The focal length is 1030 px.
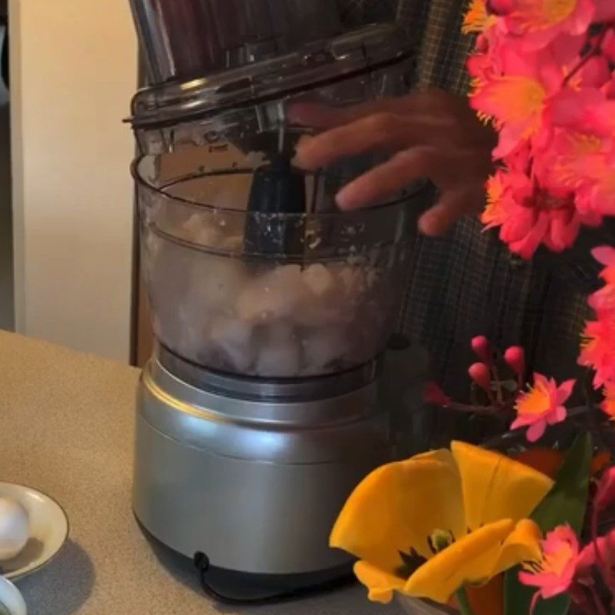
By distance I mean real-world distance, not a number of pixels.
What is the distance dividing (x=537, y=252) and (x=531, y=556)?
0.47 feet

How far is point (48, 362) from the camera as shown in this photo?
1102 mm

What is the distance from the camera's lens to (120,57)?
1893mm

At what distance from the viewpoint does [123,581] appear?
0.76 meters

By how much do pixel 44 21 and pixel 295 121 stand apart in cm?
141

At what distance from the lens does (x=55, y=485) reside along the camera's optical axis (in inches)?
34.5

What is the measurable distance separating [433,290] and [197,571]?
34 centimetres

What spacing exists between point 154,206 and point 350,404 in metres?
0.21

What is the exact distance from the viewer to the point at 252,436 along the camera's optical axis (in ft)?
2.30

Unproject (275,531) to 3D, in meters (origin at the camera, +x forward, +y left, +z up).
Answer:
(0.72, 0.02, -0.16)

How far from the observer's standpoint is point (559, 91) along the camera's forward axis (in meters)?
0.30

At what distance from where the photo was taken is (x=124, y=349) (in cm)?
212

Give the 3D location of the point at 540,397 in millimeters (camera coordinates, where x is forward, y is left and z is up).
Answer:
(380, -86, -33)

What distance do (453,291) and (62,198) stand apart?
1284mm

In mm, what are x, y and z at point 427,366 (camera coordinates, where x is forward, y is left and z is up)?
(807, -93, -46)

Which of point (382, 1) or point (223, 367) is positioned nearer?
point (223, 367)

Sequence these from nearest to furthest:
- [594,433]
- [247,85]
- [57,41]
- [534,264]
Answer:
[594,433]
[247,85]
[534,264]
[57,41]

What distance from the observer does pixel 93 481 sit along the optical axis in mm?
884

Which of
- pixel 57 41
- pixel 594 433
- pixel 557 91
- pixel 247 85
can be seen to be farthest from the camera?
pixel 57 41

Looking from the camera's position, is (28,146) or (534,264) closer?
(534,264)

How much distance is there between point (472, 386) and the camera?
0.75 m

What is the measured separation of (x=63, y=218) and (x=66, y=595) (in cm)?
140
